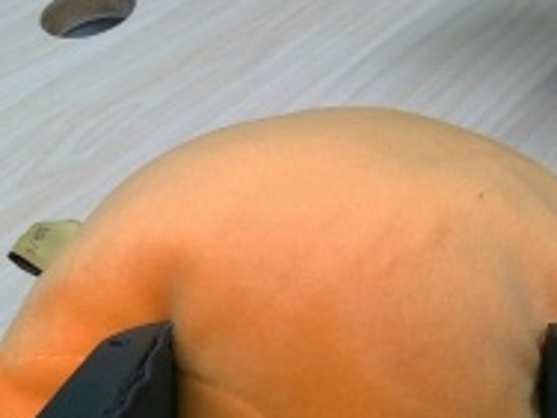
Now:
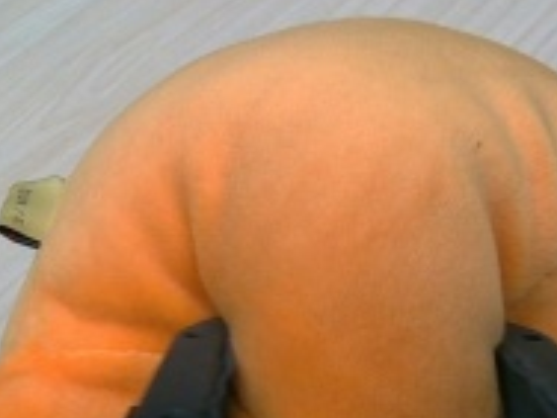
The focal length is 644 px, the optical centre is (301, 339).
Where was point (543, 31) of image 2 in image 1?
[493, 119]
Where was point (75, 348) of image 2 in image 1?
hidden
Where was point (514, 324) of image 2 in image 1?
moved
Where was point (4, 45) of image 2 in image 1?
out of view
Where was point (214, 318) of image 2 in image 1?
moved
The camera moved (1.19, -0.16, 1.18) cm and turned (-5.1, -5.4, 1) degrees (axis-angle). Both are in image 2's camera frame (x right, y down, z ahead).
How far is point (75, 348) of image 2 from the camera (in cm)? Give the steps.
Same point in image 1: hidden, so can't triangulate
Depth by eye ≈ 10.5 cm
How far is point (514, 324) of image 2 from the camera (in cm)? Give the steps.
Same point in image 1: it moved, so can't triangulate
Depth by eye ≈ 10.0 cm
